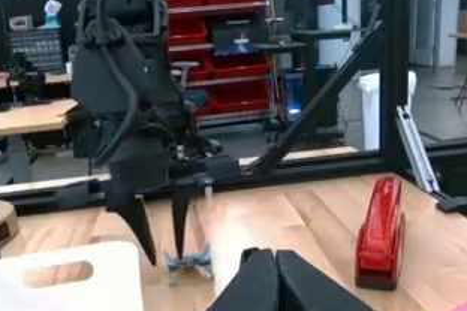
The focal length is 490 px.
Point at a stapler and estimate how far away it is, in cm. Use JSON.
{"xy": [383, 226], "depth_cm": 48.7}
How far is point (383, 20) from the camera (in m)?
0.712
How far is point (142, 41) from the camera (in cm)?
43.4
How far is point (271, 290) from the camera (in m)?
0.083
